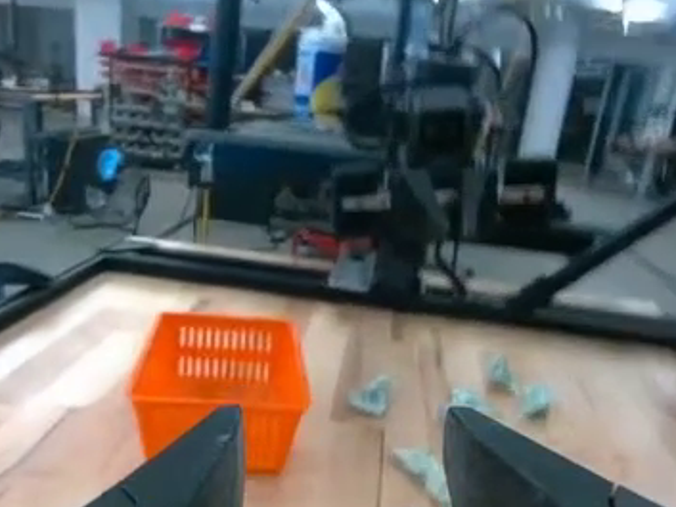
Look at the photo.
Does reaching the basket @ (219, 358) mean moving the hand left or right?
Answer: left
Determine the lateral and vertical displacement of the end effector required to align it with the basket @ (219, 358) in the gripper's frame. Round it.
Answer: left 6 centimetres; down 13 centimetres
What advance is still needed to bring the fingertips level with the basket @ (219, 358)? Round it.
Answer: 33 centimetres
